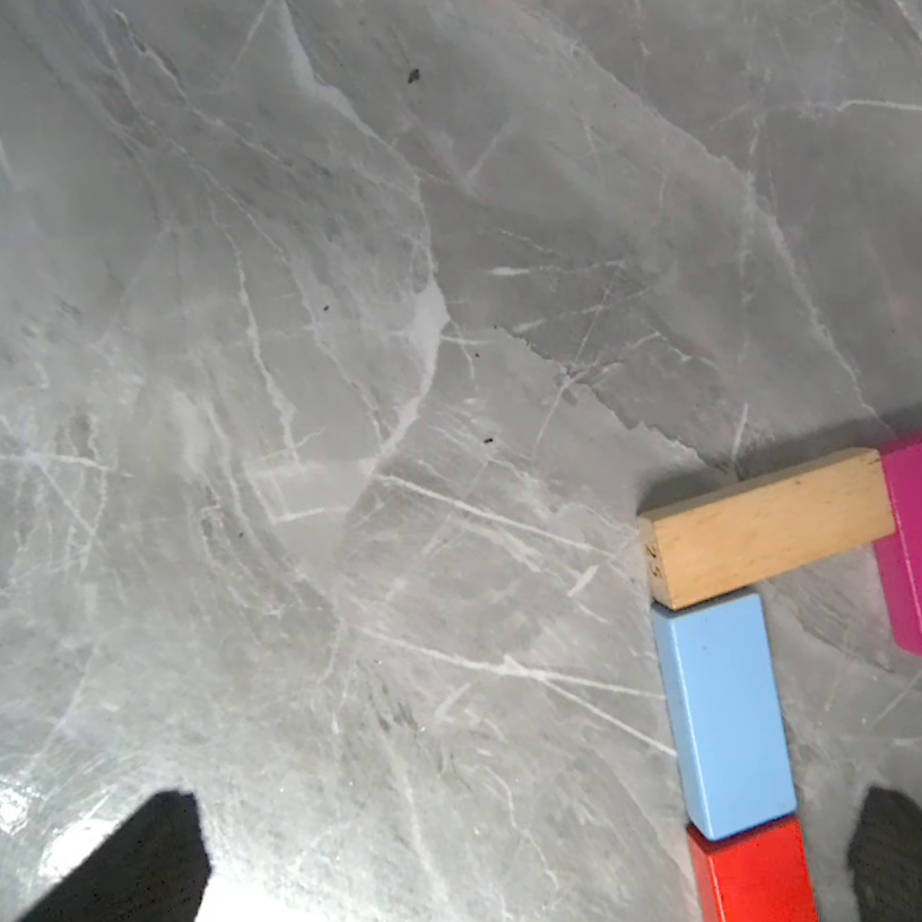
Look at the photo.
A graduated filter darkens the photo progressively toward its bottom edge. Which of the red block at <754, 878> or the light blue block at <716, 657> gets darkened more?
The red block
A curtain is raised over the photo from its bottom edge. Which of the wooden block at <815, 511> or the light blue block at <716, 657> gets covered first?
The light blue block
